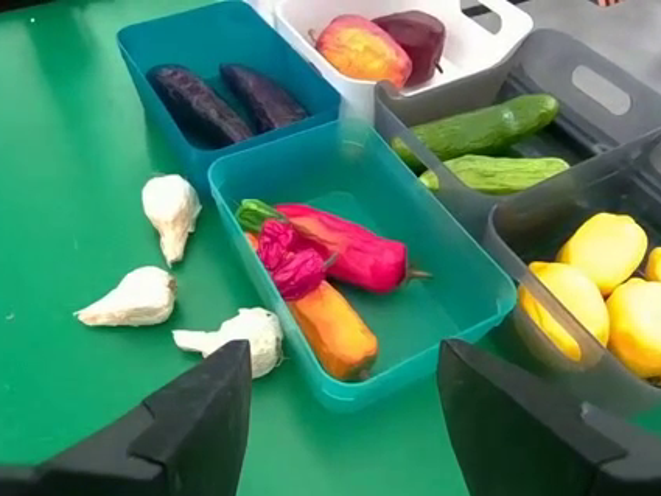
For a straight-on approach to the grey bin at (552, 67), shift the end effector twenty-one centimetres to the right and eight centimetres up.
